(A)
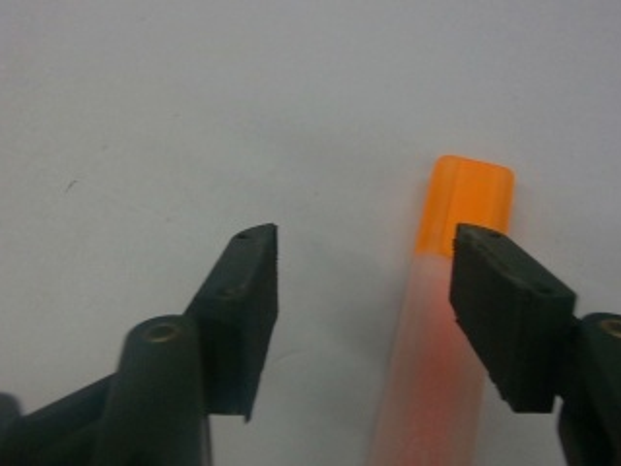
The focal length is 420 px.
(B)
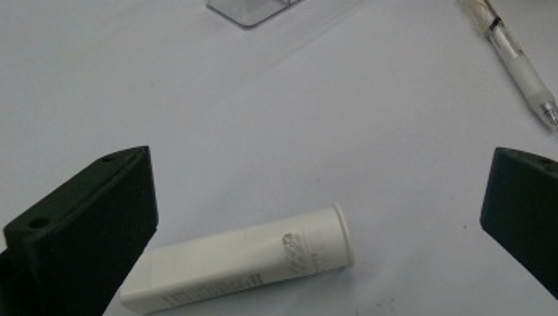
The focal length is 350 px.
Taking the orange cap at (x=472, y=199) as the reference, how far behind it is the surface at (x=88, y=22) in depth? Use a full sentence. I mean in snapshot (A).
The offset in depth of the surface at (x=88, y=22) relative to the orange cap at (x=472, y=199) is 5.8 cm.
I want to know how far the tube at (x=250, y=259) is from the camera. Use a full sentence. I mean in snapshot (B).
The picture puts the tube at (x=250, y=259) at a depth of 13.2 cm.
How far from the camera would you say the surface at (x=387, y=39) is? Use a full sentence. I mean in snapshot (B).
The range from the camera to the surface at (x=387, y=39) is 24.0 cm.
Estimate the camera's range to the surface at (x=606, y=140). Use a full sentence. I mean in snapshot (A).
The estimated depth of the surface at (x=606, y=140) from the camera is 14.7 cm.
